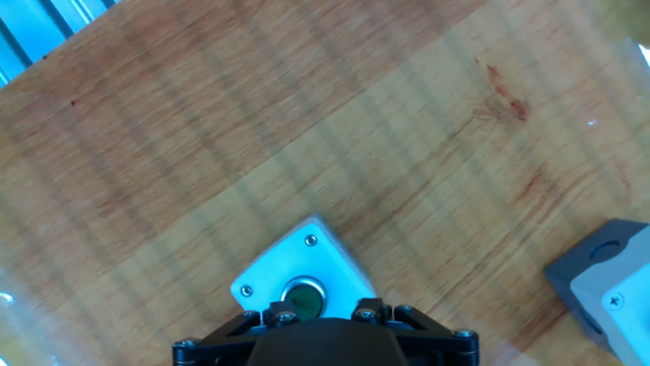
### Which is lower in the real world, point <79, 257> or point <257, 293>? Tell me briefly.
Of point <79, 257> and point <257, 293>, point <79, 257> is lower.

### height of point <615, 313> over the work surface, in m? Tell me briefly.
Point <615, 313> is 0.083 meters above the work surface.

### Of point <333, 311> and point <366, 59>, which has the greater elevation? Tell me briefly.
The one that's higher is point <333, 311>.

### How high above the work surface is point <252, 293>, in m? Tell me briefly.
Point <252, 293> is 0.074 meters above the work surface.

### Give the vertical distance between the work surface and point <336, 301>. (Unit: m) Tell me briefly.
Measured up from the work surface, point <336, 301> is at 0.075 meters.

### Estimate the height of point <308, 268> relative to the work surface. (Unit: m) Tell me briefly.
Measured up from the work surface, point <308, 268> is at 0.075 meters.

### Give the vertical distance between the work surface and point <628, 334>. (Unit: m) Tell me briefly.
Relative to the work surface, the height of point <628, 334> is 0.083 meters.

